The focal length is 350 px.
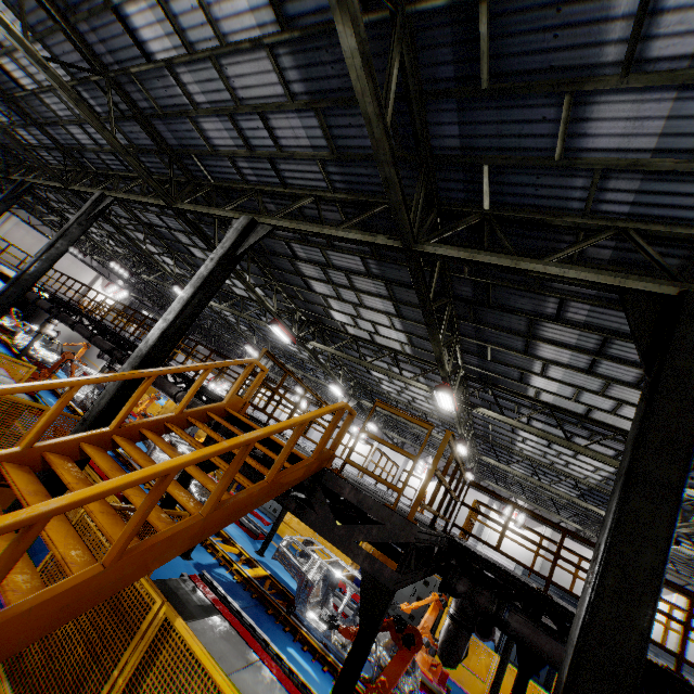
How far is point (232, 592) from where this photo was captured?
9422mm

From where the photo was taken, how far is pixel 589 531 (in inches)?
824

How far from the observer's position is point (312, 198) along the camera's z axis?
7828 millimetres

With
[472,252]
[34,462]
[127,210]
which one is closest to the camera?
[34,462]

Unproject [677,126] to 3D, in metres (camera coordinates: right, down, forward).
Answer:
(3.57, -2.38, 3.75)

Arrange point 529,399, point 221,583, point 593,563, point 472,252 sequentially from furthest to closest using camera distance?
point 529,399 > point 221,583 > point 472,252 > point 593,563

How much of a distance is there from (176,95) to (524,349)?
10138 mm

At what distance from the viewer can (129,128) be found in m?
9.68

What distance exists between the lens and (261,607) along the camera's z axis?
952 centimetres

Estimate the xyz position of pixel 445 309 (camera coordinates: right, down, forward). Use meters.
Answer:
(2.48, -0.94, 8.76)

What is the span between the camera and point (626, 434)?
9992 mm

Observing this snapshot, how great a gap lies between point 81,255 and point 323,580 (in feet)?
97.5

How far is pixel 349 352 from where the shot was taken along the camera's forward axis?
17.9 metres

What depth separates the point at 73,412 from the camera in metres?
16.5

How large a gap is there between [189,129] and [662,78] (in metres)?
8.82

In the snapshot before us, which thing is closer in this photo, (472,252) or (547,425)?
(472,252)

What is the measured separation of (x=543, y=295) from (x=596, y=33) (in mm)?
4397

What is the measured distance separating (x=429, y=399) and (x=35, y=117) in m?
19.4

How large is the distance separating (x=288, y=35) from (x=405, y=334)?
863 centimetres

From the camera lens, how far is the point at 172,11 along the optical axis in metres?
5.72

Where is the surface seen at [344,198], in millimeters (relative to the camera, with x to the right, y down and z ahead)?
(-57, -3123, 7320)

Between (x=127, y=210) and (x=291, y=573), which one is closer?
(x=291, y=573)
